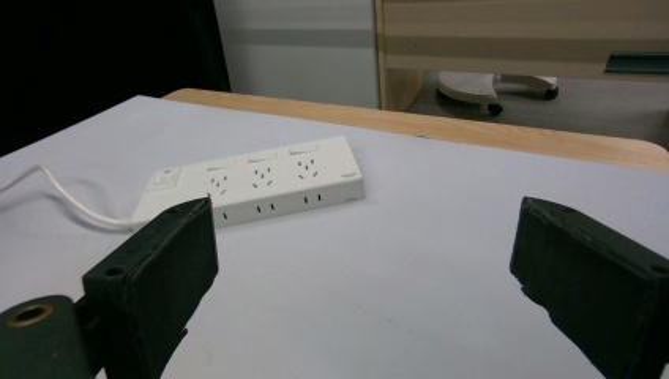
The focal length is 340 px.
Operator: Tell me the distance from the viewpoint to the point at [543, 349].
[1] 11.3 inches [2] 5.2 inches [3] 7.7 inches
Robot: 3
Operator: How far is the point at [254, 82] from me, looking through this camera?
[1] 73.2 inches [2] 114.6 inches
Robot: 1
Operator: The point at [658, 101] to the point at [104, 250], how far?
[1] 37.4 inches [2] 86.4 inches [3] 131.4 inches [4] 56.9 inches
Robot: 2
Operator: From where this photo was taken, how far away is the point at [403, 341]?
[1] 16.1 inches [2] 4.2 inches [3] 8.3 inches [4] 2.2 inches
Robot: 3
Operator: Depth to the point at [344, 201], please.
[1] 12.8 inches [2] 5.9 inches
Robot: 1
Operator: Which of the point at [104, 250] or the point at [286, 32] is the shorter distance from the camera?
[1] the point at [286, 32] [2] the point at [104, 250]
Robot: 2
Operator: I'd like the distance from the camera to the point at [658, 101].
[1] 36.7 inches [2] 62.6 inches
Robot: 2
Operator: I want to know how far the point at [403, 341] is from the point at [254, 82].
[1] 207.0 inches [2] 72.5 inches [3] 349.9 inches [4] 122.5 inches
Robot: 2
